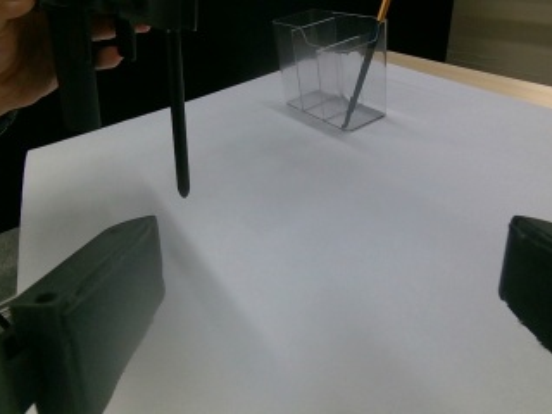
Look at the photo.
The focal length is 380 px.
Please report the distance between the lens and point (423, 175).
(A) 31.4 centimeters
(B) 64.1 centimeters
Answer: (A)
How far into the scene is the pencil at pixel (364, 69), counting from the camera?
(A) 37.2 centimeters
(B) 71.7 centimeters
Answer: (A)
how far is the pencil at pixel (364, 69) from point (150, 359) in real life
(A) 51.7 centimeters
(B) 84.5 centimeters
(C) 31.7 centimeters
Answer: (C)
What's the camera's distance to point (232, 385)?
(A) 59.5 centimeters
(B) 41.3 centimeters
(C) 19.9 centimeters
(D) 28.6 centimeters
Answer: (C)
